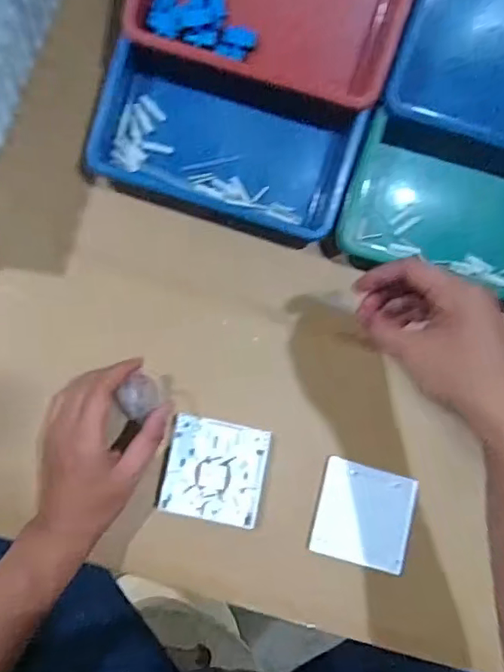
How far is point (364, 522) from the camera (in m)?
0.507
